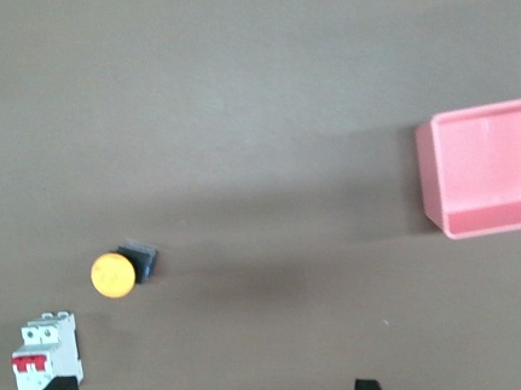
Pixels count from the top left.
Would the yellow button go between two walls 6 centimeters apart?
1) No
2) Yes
2
